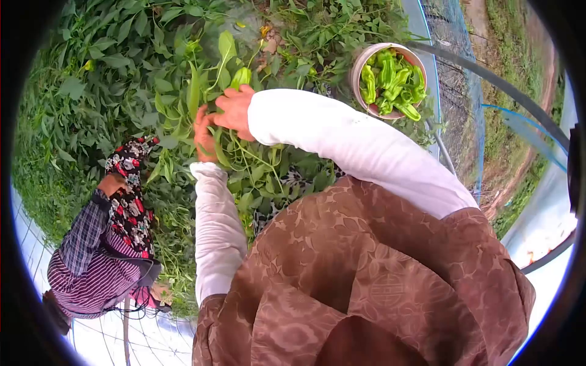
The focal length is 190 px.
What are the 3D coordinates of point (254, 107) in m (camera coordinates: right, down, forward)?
(-0.064, -0.095, 0.260)

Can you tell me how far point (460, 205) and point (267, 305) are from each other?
0.646 feet

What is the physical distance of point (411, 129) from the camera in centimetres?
92.0

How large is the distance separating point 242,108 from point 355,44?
590mm

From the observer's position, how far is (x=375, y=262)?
4.57 inches

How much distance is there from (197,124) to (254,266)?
32.3 centimetres

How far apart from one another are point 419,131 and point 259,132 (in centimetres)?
104.3

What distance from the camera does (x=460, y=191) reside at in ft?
0.457

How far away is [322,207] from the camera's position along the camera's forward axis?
19.5cm

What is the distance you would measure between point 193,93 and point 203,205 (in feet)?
0.706

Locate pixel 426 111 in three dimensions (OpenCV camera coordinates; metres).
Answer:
(0.656, -0.304, 0.760)

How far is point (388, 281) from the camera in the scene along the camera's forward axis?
0.102m

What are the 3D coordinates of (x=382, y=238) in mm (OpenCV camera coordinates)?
(83, 67, 163)

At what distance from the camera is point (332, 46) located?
77.5 centimetres

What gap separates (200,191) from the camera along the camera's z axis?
1.151 feet

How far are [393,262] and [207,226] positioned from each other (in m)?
0.318

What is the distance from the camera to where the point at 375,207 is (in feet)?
0.635

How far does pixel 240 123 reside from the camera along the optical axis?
291mm
